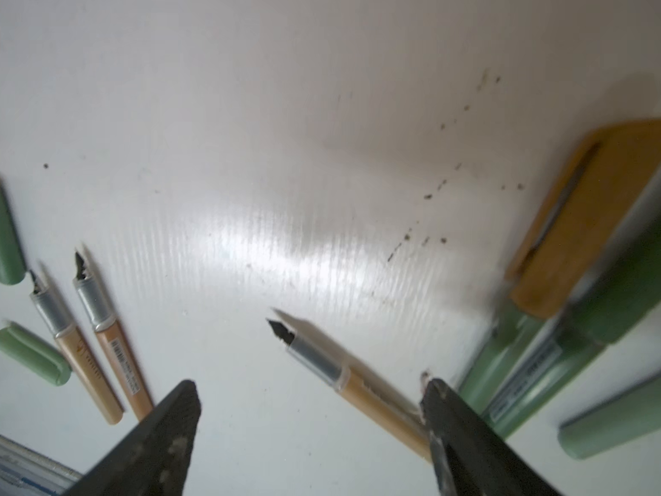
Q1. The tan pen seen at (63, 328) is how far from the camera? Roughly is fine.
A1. roughly 7 inches

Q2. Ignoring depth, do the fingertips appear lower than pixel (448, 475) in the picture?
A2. no

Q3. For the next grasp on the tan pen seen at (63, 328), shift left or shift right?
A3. left

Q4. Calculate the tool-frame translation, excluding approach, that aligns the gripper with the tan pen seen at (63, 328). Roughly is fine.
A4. left: 6 inches / down: 2 inches

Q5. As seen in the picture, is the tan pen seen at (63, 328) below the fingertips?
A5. no

